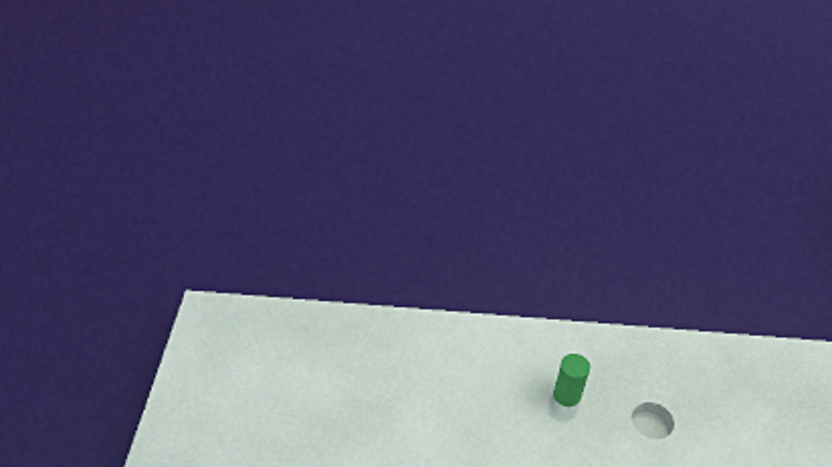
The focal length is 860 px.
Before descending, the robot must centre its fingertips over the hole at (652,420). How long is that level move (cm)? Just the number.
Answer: 7.5
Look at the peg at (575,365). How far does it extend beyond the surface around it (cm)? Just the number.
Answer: 1.3
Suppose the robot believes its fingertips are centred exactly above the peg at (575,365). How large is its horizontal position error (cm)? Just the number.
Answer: 7.0
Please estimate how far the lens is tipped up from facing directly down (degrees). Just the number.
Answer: 45
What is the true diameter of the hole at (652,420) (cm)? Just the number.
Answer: 1.2
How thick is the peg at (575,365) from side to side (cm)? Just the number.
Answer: 0.8
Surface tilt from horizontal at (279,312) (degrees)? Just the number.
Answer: 0
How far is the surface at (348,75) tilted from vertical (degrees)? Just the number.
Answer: 90
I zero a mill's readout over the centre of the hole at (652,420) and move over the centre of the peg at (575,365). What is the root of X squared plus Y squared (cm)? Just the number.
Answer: 2.4
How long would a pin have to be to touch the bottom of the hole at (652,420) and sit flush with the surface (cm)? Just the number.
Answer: 0.5
